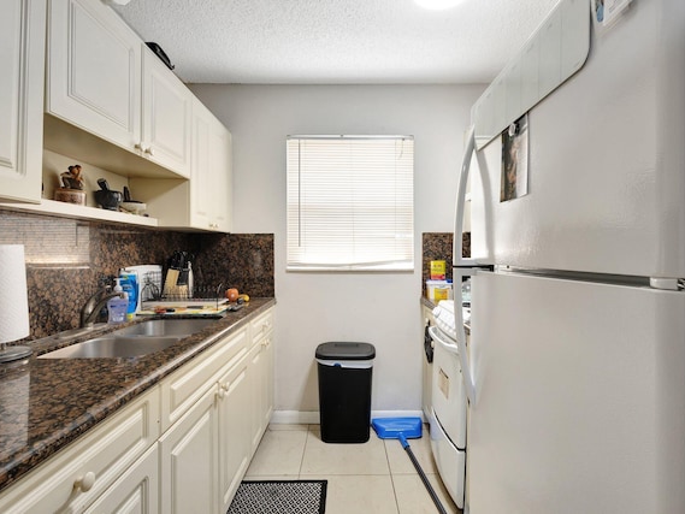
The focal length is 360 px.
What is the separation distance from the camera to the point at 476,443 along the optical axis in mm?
1092

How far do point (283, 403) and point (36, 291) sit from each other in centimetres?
179

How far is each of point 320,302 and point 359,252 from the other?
1.58 ft

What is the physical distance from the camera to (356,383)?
236cm

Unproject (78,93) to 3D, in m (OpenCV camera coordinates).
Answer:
(-0.88, -0.55, 1.22)

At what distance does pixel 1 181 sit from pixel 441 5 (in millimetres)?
1941

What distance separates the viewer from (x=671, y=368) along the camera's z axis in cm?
44

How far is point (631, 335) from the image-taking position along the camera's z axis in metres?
0.49

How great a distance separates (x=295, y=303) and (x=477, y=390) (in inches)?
73.6

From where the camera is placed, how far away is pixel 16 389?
885 mm

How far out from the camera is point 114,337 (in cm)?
162

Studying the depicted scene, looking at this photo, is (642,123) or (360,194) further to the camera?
(360,194)

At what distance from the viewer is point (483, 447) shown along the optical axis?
3.38 ft

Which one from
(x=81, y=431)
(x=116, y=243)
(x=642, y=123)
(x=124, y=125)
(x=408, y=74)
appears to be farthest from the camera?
(x=408, y=74)

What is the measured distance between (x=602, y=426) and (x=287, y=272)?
2.38 metres

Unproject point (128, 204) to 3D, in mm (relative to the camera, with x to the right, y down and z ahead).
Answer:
(-1115, -276, 1910)

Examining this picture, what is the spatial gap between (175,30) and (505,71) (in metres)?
1.98

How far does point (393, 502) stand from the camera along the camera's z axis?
1.84m

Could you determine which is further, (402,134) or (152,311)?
(402,134)

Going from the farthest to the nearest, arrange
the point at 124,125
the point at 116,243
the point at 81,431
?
1. the point at 116,243
2. the point at 124,125
3. the point at 81,431

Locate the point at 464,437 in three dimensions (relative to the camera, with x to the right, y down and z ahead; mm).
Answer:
(538, 798, 1604)

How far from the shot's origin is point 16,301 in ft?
3.68

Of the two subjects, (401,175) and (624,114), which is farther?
(401,175)
